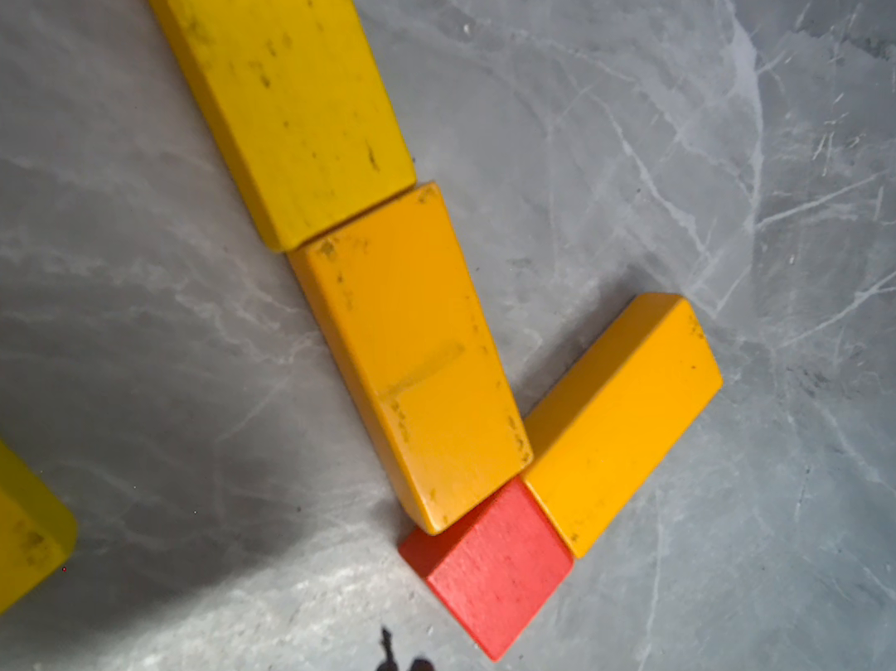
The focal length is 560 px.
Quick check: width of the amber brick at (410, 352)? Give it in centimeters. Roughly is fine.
3 centimetres
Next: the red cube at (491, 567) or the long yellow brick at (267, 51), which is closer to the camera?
the long yellow brick
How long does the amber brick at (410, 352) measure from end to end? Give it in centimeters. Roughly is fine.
6 centimetres
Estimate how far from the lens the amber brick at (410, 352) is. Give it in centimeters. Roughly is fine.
11 centimetres
